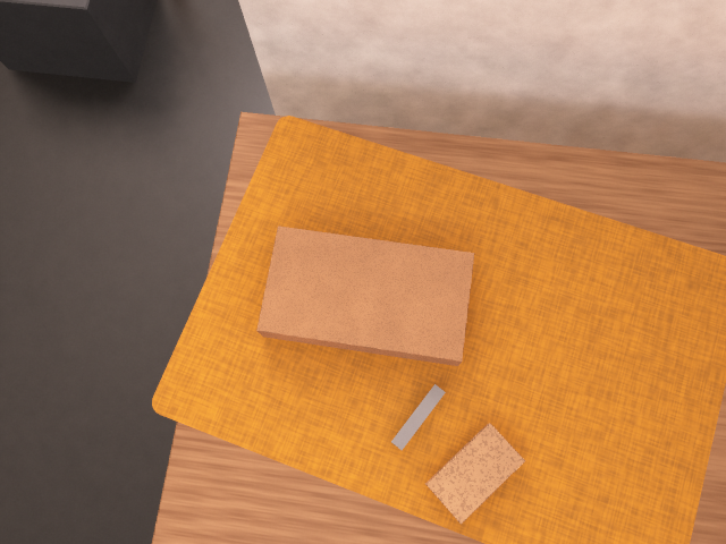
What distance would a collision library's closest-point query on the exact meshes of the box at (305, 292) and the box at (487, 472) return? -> 7.6 centimeters.
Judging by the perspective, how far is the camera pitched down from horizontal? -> 74 deg.
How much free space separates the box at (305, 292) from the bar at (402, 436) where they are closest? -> 2.7 centimeters.
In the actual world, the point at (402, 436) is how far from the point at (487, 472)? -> 10.5 centimeters.
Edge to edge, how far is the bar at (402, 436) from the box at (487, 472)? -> 4.6 centimeters.
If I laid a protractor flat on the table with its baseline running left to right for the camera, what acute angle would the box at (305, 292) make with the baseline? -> 9 deg.
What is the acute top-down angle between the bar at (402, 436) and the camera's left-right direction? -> 51 deg.
